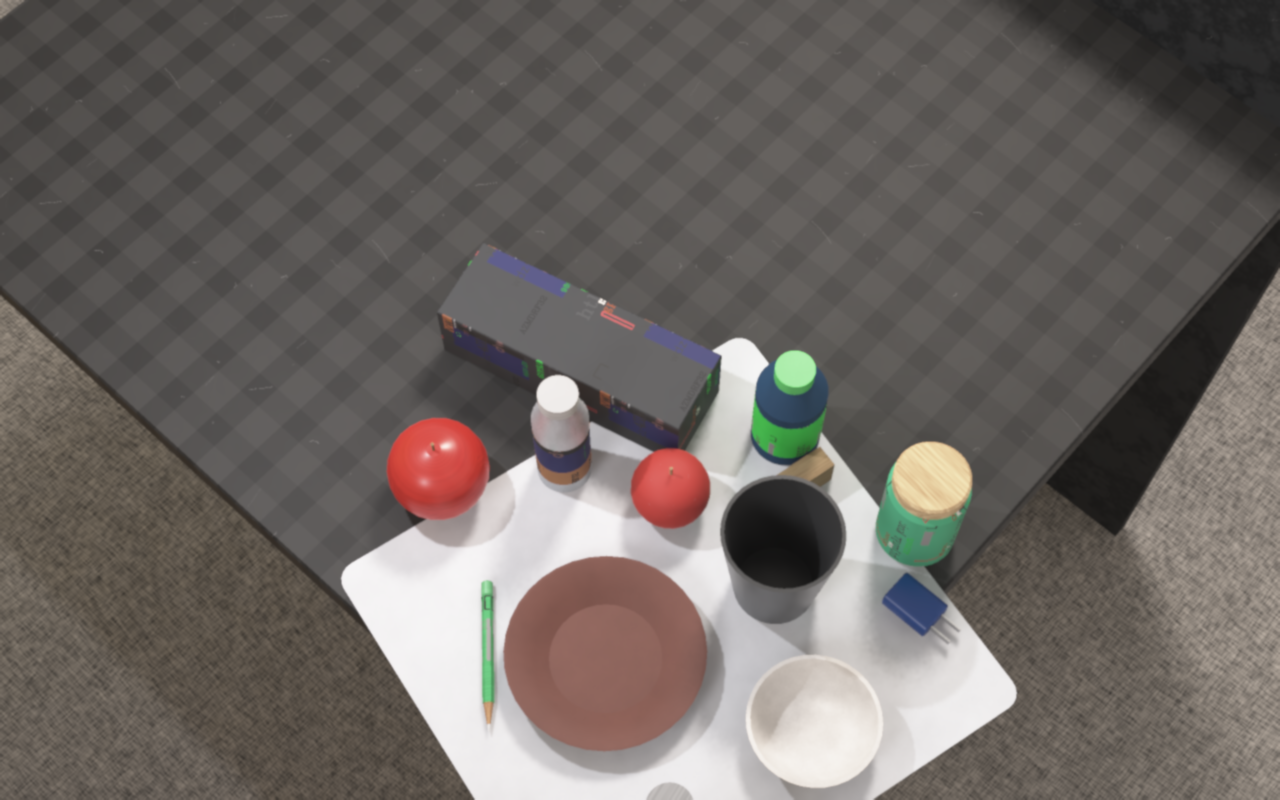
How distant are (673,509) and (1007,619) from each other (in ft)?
3.336

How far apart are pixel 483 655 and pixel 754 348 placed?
1.100 feet

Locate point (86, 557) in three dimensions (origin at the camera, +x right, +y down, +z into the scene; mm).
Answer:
(-690, 196, 2378)

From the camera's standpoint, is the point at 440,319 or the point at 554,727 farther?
the point at 440,319

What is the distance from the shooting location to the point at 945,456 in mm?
1386

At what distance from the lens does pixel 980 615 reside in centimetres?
234.2

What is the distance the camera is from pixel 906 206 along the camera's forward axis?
1605 mm

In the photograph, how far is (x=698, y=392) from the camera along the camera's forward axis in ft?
4.779

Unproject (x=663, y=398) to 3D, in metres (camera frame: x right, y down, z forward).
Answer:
(0.018, -0.001, 1.454)

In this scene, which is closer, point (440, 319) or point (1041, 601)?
point (440, 319)

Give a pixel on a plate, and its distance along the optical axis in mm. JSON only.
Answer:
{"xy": [605, 653], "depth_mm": 1430}

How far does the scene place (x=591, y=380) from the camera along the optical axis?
1461 mm

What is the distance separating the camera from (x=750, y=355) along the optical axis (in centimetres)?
154.4

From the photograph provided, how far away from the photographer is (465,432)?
144.8 centimetres

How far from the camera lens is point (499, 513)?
1.484 m

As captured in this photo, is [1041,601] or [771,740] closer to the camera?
[771,740]

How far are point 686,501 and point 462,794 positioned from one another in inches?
36.69

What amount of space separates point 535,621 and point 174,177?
20.13 inches
